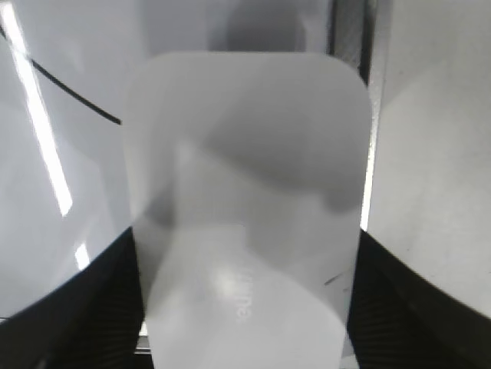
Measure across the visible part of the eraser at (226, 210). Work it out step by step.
Real size ~ 5.7 cm
Opposite edges: (133, 210), (360, 210)
Size in the image = 360 - 133 = 227 px
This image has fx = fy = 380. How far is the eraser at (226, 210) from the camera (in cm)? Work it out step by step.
Distance = focal length * real size / size in the image = 380 * 5.7 / 227 = 9.5 cm
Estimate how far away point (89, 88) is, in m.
0.136
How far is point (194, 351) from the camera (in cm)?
11.1
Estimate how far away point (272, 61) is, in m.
0.083
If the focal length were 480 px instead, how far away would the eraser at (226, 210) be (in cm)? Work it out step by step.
Distance = focal length * real size / size in the image = 480 * 5.7 / 227 = 12.1 cm
